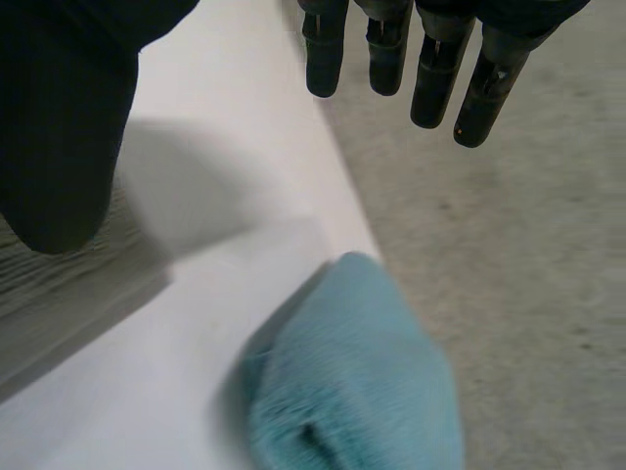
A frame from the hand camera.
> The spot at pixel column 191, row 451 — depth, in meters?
0.167 meters.
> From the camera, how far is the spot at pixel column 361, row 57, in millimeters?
498 millimeters.
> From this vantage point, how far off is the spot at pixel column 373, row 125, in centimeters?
51.5 centimeters.
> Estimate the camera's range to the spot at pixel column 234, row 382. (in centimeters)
20.2 centimeters.
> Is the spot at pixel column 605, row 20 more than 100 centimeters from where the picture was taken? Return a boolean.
False
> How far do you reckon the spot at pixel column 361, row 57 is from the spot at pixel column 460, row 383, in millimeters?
477 millimeters.
